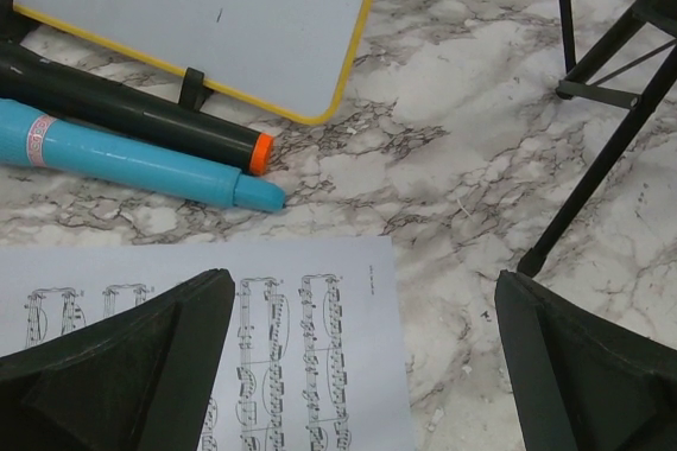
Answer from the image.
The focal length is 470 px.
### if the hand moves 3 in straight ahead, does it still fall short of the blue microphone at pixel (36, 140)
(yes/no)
Yes.

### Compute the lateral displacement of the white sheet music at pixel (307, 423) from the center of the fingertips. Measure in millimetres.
Left by 48 mm.

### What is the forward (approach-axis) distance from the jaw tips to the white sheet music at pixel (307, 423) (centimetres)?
2.2 cm.

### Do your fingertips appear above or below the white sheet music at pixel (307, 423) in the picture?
Above.

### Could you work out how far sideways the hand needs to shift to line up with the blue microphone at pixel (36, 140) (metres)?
Left by 0.232 m.

